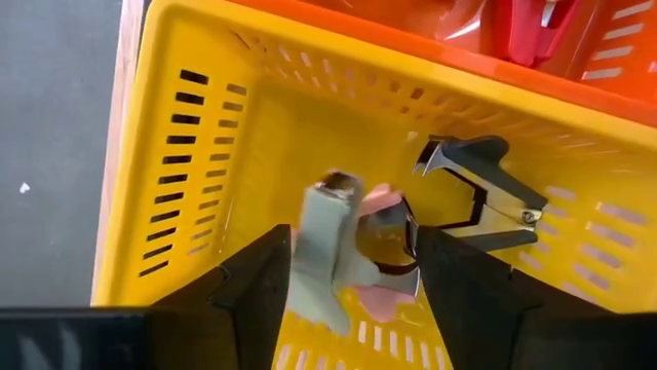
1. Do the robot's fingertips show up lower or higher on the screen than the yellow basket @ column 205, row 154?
lower
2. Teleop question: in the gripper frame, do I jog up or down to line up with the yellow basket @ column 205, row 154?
up
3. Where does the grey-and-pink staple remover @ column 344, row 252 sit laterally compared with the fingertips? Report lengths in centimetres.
0.5 cm left
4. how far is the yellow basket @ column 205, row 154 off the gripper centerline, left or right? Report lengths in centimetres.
5.5 cm left
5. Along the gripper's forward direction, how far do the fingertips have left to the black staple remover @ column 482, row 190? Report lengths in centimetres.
about 2.1 cm
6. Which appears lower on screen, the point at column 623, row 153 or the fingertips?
the fingertips
